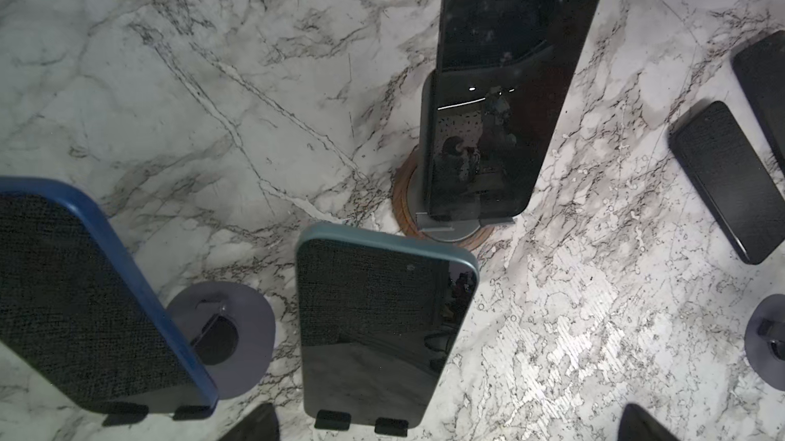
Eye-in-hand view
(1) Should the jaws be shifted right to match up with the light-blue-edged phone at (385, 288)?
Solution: no
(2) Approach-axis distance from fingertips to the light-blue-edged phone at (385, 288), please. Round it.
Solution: 5 centimetres
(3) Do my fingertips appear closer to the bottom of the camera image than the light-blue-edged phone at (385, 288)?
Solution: yes
